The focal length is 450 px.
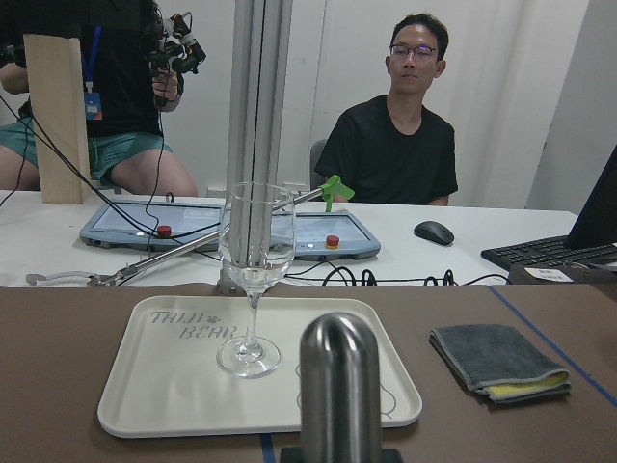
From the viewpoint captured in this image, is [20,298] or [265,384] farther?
[20,298]

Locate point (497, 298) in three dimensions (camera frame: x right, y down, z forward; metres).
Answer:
(0.297, 0.101, 0.706)

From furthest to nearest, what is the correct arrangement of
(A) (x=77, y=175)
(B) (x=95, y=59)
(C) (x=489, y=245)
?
(B) (x=95, y=59)
(C) (x=489, y=245)
(A) (x=77, y=175)

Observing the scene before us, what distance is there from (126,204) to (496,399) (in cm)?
94.6

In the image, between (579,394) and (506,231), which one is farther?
(506,231)

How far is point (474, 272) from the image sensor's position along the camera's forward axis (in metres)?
1.043

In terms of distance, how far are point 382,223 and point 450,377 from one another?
78.7 centimetres

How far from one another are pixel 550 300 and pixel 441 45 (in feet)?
3.442

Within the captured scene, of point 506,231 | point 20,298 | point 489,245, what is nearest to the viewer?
point 20,298

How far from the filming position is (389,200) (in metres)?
1.628

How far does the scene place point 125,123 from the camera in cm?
151.1

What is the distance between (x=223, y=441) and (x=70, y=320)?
0.846 feet

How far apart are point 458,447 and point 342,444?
0.370 metres

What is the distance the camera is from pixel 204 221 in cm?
107.1

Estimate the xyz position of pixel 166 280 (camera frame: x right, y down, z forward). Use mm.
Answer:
(-269, 87, 846)

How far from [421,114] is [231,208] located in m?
1.329

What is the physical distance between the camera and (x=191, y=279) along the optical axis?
860 mm

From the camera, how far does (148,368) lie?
469mm

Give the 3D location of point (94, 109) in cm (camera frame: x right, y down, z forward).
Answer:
(-69.2, -40.3, 144.8)

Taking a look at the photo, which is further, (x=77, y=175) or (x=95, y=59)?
(x=95, y=59)

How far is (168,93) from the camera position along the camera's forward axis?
1303 millimetres

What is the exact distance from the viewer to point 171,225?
1029 mm

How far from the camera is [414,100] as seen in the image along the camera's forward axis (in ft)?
5.068
